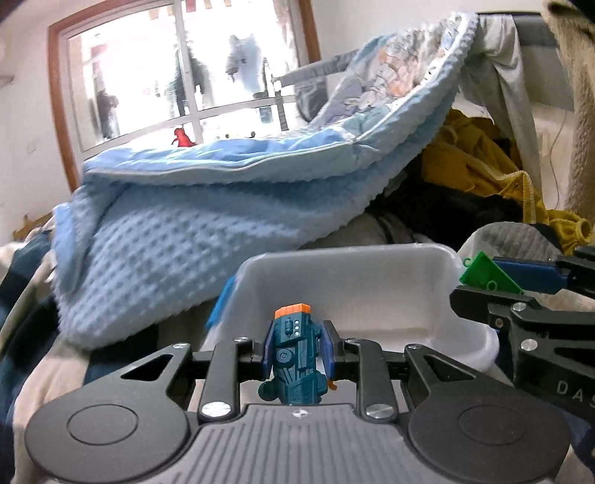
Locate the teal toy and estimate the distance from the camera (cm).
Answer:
(294, 357), 12.8 cm

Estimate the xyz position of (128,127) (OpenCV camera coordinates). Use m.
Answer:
(-1.579, -1.276, 2.007)

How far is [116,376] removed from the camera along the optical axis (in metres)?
0.067

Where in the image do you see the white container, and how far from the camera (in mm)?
(372, 276), 359 mm

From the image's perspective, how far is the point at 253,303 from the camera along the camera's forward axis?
0.361 meters

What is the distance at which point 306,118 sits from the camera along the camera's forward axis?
1.167m

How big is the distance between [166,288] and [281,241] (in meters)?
0.177

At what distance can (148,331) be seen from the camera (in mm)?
382

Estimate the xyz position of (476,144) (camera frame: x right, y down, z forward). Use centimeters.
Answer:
(37.4, -25.2, 45.2)

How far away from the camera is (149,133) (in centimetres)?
204.6

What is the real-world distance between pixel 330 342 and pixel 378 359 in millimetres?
31

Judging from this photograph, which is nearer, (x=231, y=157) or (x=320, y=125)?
(x=231, y=157)

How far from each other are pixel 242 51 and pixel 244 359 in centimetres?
290.0

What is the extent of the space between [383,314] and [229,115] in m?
2.561

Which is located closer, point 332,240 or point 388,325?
point 388,325

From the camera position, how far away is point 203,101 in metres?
2.215

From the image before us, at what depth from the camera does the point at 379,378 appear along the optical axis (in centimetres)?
7.6

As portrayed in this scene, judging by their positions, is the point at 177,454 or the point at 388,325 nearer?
the point at 177,454

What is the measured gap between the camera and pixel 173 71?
73.52 inches
